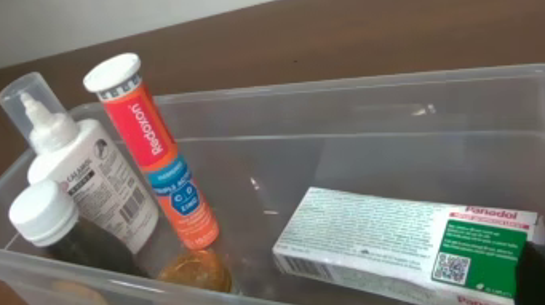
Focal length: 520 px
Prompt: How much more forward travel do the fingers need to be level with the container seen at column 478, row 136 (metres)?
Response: 0.148

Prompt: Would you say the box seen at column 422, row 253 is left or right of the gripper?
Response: right

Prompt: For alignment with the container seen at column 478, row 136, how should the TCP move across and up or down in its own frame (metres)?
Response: 0.123 right, then 0.053 down

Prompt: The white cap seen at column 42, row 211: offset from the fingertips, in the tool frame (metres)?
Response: 0.091 left, then 0.090 down, then 0.137 forward

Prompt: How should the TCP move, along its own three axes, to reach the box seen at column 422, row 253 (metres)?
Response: 0.092 right, then 0.097 down, then 0.117 forward

